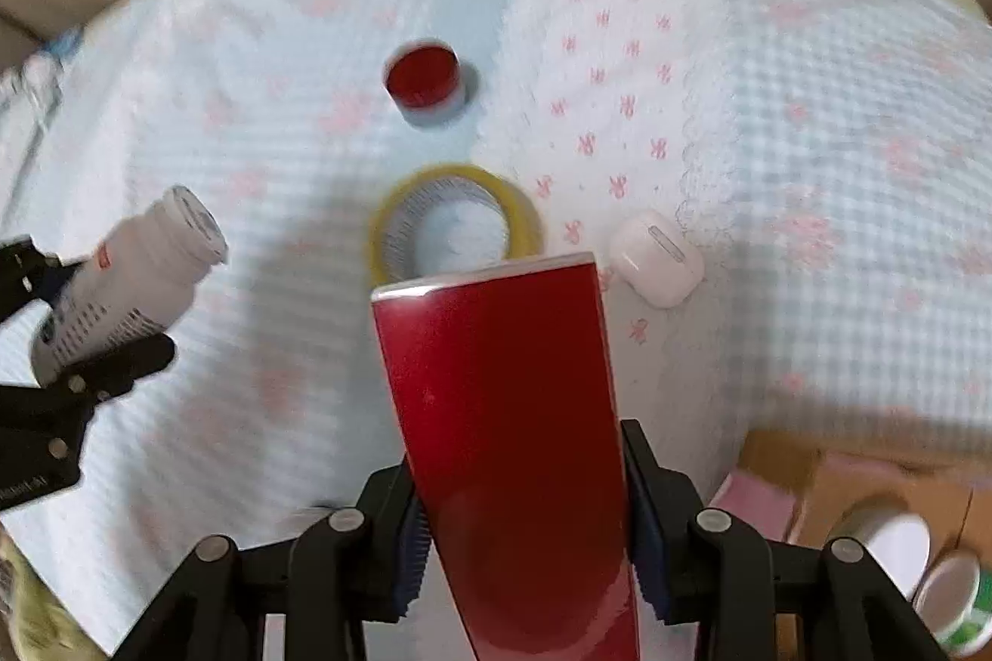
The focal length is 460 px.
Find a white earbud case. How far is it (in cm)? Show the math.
Location: (658, 256)
Opposite edges: (618, 227), (694, 290)
Span in the image = sqrt((694 - 618)**2 + (290 - 227)**2) = 99 px
Real span ~ 6.1 cm
Distance = focal length * real span / span in the image = 460 * 6.1 / 99 = 28.3 cm
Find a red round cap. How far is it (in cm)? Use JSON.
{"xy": [424, 82], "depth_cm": 28.2}
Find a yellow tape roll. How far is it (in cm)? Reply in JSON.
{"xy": [454, 233], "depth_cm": 29.7}
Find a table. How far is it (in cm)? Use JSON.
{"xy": [866, 101], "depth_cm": 26.6}
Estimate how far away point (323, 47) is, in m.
0.340
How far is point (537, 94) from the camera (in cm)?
30.4
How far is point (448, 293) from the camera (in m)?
0.081
